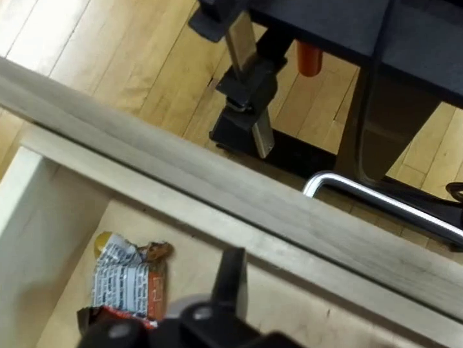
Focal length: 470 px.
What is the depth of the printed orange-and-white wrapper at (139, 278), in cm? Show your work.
Physical size ≈ 4.4 cm
Opposite edges: (94, 270), (167, 283)
Apparent size = √((167 − 94)² + (283 − 270)²) = 74 px
Depth = focal length × physical size ÷ apparent size = 470 × 4.4 ÷ 74 = 27.9 cm
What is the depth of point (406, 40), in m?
0.24
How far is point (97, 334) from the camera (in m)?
0.10
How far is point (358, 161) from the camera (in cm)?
31.4
